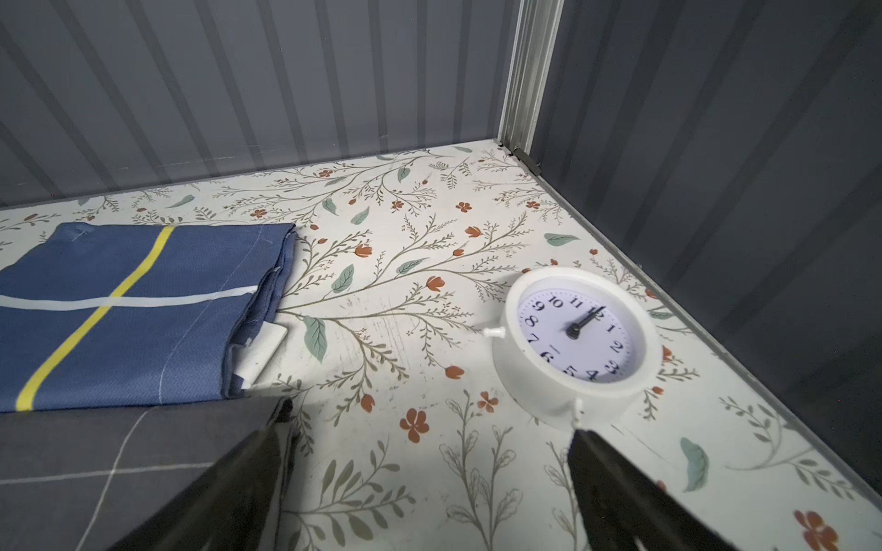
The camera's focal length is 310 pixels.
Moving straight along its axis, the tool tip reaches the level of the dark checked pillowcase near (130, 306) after 11.1 cm.
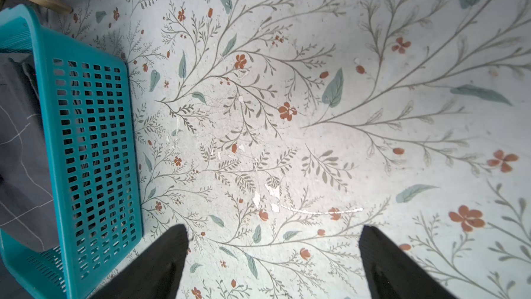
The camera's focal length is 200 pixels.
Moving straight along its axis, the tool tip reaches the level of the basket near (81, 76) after 17.4 cm.
